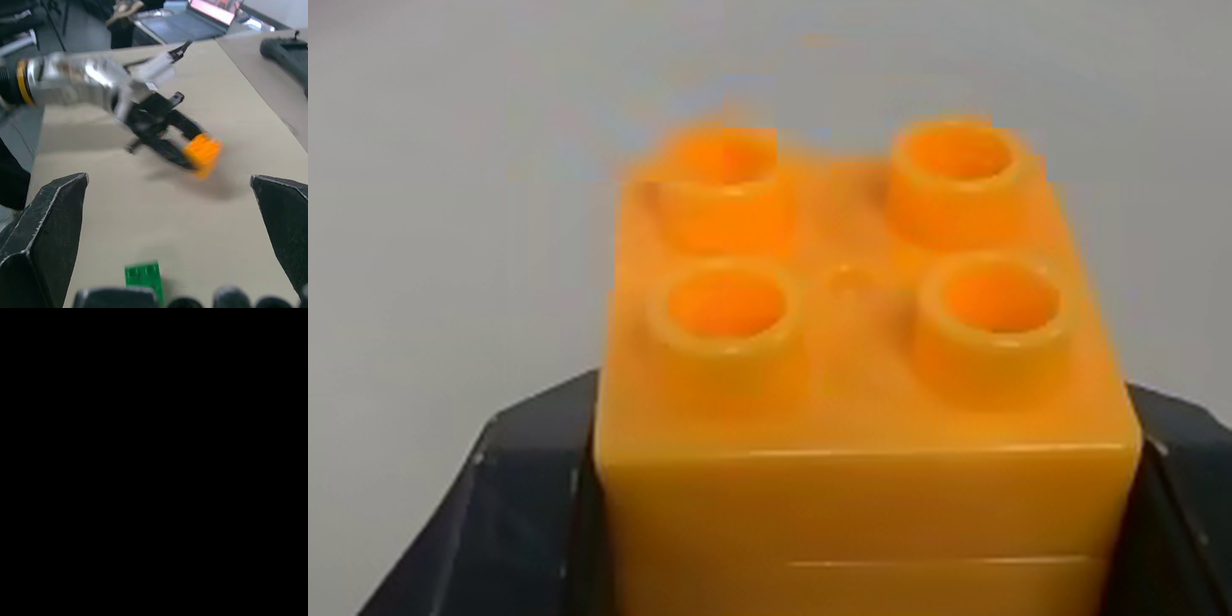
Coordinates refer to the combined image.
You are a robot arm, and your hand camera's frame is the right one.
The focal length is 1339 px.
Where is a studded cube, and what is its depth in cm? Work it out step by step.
Location: (866, 452)
Edges: (599, 462), (1136, 462)
Apparent size = 1136 - 599 = 537 px
Physical size ≈ 3.0 cm
Distance = focal length · physical size / apparent size = 1339 · 3.0 / 537 = 7.5 cm
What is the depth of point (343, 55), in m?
0.237
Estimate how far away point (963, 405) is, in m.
0.078
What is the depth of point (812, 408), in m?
0.078
